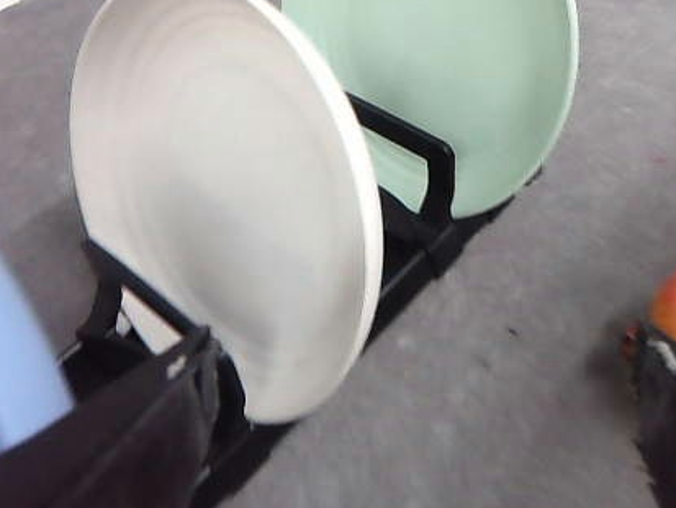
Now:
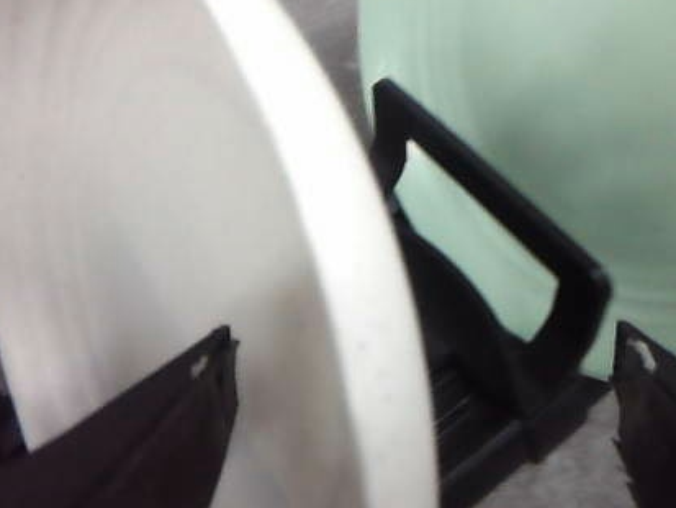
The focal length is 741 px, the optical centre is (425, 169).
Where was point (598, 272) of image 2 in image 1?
[446, 147]
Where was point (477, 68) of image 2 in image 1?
[363, 66]
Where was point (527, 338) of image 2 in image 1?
[418, 208]
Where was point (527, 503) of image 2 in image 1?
[437, 298]
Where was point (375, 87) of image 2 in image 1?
hidden
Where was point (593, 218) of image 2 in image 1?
[445, 135]
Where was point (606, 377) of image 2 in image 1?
[466, 213]
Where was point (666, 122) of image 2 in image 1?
[471, 70]
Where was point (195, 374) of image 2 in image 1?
on the gripper
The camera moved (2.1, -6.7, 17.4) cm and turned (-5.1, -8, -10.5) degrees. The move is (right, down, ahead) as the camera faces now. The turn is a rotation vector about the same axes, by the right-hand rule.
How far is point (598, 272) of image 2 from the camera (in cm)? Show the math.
Match in image 1: (446, 147)
Lens distortion: small
Corrected for the turn = (446, 147) rotated by (5.1, 8, 10.5) degrees = (560, 94)
Parallax in y = 94 - 272 = -178 px
Pixels from centre = 94 - 169 = -75 px
Depth = (focal length × move down - pixels from centre × move ahead) / parallax = (741 × (-6.7) - (-75) × 17.4) / (-178) = (-4964.7 - (-1305)) / (-178) = -3659.7 / (-178) = 20.6 cm
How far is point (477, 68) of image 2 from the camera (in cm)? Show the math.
Match in image 1: (363, 66)
Lens distortion: small
Corrected for the turn = (363, 66) rotated by (5.1, 8, 10.5) degrees = (492, -2)
Parallax in y = -2 - 68 = -70 px
Pixels from centre = -2 - 169 = -171 px
Depth = (focal length × move down - pixels from centre × move ahead) / parallax = (741 × (-6.7) - (-171) × 17.4) / (-70) = (-4964.7 - (-2975.4)) / (-70) = -1989.3 / (-70) = 28.4 cm
